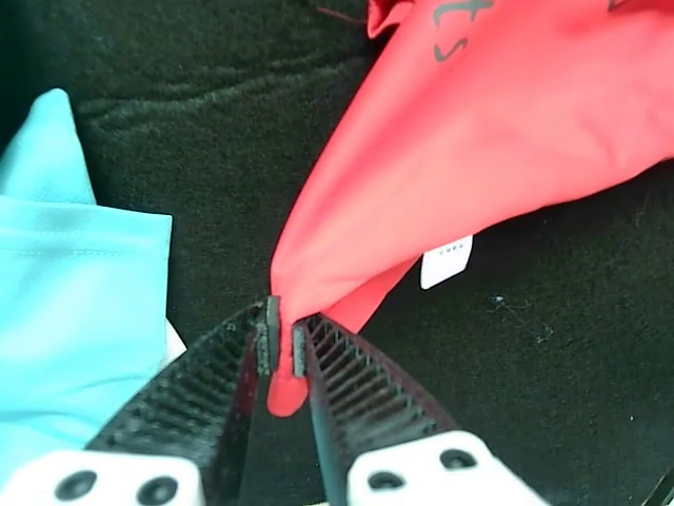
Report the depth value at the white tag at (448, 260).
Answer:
Roughly 19.5 centimetres from the viewpoint.
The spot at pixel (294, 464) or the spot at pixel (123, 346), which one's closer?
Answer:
That's the spot at pixel (123, 346).
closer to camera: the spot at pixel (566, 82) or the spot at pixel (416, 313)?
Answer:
I'd say the spot at pixel (566, 82).
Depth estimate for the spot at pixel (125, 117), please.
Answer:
17.4 centimetres, roughly.
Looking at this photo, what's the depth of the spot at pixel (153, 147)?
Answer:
Depth: 17.7 centimetres.
